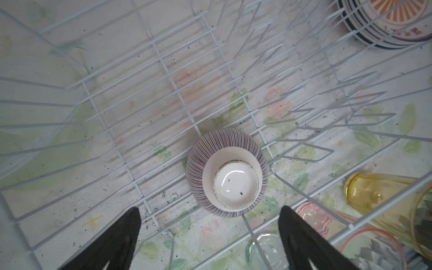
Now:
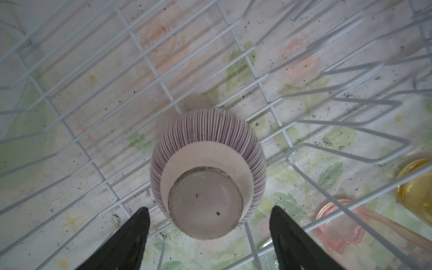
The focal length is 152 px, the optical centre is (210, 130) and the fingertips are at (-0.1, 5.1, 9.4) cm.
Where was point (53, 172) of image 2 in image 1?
[85, 175]
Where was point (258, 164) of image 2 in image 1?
[264, 164]
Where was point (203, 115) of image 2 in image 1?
[230, 131]
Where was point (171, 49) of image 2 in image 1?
[192, 88]
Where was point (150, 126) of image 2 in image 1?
[172, 140]
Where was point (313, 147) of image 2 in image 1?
[288, 161]
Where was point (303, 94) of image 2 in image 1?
[279, 122]
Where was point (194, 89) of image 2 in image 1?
[209, 115]
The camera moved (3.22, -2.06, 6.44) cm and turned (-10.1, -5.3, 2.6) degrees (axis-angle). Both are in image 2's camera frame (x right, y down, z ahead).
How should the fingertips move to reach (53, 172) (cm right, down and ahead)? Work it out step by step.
Same point in image 1: (85, 175)
Lens distortion: small
Corrected for the turn = (85, 175) rotated by (10.1, 5.3, -2.6) degrees = (112, 150)
Disparity in x = 112 - 53 = 59 px
Pixels from centre = 112 - 210 = -98 px
Depth = (focal length * move right - pixels from centre * move ahead) / disparity = (152 * 3.22 - (-98) * 6.44) / 59 = (489.44 - (-631.12)) / 59 = 1120.56 / 59 = 19.0 cm
Right of the camera ~ -19.6 cm
Down from the camera ~ 5.0 cm
Offset = (right, down, depth) - fingertips = (-19.6, 5.0, 19.0) - (-0.1, 5.1, 9.4) = (-19.5, -0.1, 9.6) cm
Between the fingers? no
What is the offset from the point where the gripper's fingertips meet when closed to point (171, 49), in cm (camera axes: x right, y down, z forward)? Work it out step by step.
Same point in image 1: (192, 88)
Lens distortion: small
Corrected for the turn = (192, 88) rotated by (10.1, 5.3, -2.6) degrees = (203, 58)
Disparity in x = 203 - 171 = 32 px
Pixels from centre = 203 - 210 = -7 px
Depth = (focal length * move right - pixels from centre * move ahead) / disparity = (152 * 3.22 - (-7) * 6.44) / 32 = (489.44 - (-45.08)) / 32 = 534.52 / 32 = 16.7 cm
Right of the camera ~ -4.3 cm
Down from the camera ~ -8.3 cm
Offset = (right, down, depth) - fingertips = (-4.3, -8.3, 16.7) - (-0.1, 5.1, 9.4) = (-4.2, -13.4, 7.3) cm
Between the fingers? no
